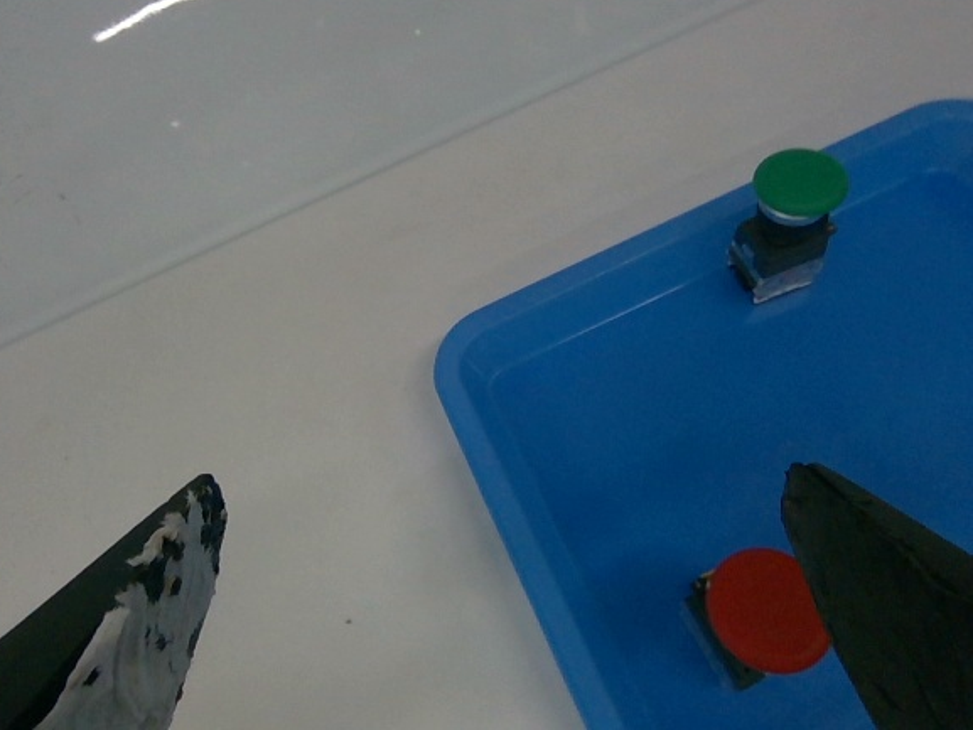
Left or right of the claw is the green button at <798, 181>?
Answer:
Right
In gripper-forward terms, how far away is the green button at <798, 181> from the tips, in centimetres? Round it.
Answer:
22 cm
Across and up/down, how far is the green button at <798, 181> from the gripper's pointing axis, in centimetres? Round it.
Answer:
Right by 15 cm and down by 2 cm
